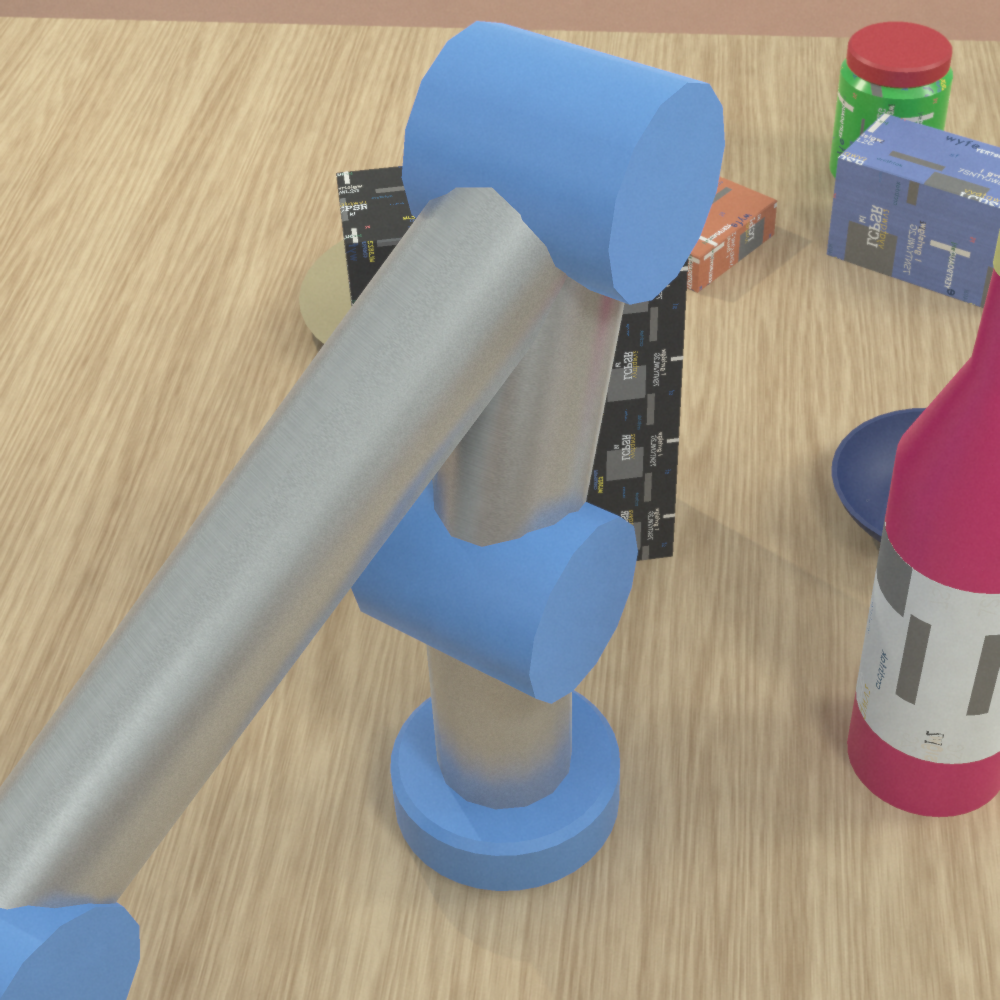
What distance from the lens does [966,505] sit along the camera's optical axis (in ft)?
2.146

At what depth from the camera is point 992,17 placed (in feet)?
8.715

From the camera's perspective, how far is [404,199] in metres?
0.771

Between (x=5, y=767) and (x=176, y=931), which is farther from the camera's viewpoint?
(x=5, y=767)

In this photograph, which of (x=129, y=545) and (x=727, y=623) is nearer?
(x=727, y=623)

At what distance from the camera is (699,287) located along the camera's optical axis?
108.6cm

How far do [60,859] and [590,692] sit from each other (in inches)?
12.33

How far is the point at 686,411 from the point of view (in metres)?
1.001

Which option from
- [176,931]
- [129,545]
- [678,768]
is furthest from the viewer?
[129,545]

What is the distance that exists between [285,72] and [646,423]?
617 millimetres

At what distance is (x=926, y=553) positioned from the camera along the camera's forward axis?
679mm

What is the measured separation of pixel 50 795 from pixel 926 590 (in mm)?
357

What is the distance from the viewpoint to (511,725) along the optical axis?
710 millimetres

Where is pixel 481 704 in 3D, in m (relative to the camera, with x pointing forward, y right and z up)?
(0.701, -0.008, -0.086)

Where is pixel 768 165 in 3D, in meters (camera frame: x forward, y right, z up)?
(1.199, 0.193, 0.240)

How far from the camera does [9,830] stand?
0.613 metres

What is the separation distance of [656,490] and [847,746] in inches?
6.49

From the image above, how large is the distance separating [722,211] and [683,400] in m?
0.167

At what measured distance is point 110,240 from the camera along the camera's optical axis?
1.157 m

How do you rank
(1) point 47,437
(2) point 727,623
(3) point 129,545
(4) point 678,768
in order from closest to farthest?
(4) point 678,768 → (2) point 727,623 → (3) point 129,545 → (1) point 47,437

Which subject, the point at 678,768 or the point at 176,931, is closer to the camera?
the point at 176,931

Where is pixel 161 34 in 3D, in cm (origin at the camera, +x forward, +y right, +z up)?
(137.8, -27.9, 38.4)

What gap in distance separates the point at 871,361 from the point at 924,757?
1.132ft
